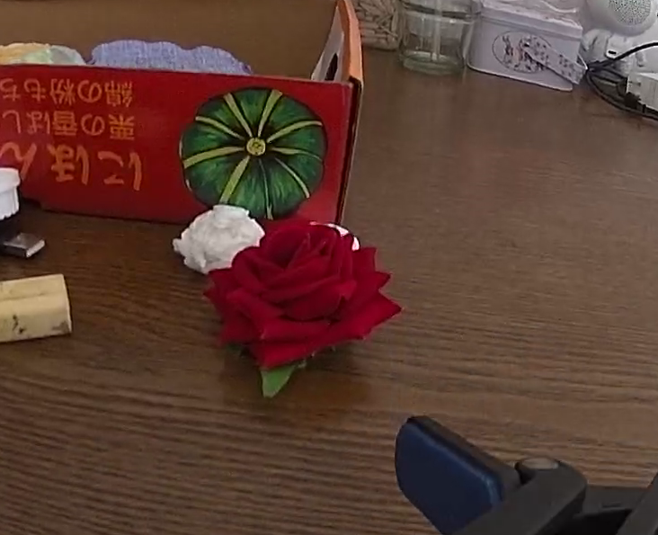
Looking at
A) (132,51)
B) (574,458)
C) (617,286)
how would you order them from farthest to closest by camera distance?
(132,51)
(617,286)
(574,458)

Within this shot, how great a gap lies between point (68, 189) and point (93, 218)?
17mm

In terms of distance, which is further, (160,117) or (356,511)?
(160,117)

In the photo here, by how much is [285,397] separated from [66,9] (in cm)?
37.1

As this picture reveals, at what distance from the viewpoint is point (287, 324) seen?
201 millimetres

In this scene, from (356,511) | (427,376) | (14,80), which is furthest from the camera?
(14,80)

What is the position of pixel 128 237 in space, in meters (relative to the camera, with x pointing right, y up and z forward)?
(-0.083, 0.012, 0.271)

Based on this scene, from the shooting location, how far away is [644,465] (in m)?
0.196

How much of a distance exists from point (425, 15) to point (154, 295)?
0.414m

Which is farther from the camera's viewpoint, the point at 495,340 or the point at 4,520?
the point at 495,340

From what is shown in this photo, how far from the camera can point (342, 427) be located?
197 mm

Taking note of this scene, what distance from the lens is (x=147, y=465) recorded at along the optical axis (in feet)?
0.567

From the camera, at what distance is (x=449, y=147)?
41.2 cm

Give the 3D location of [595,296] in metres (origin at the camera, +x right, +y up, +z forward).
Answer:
(0.120, -0.013, 0.281)

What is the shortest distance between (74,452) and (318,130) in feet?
0.496

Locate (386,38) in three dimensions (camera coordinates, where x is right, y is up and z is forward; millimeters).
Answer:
(61, 215, 611)

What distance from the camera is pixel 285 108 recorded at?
25.2 cm

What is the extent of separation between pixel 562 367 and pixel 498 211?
12.3cm

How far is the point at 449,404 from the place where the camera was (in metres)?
0.212

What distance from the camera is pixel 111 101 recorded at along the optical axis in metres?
0.249

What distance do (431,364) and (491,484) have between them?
0.129m

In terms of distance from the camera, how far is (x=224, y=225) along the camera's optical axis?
0.815ft
